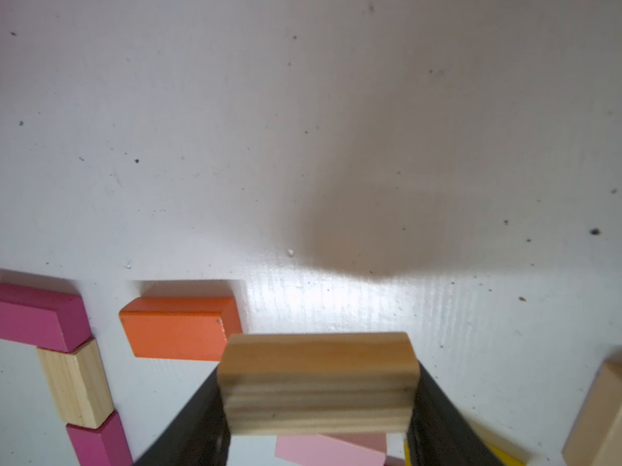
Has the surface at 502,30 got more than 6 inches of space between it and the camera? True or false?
false
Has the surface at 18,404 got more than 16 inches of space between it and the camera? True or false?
false
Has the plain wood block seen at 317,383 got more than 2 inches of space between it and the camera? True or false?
true
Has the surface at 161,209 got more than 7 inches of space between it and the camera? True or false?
false
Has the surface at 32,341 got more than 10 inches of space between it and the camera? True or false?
false
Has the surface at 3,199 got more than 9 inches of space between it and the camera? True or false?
false
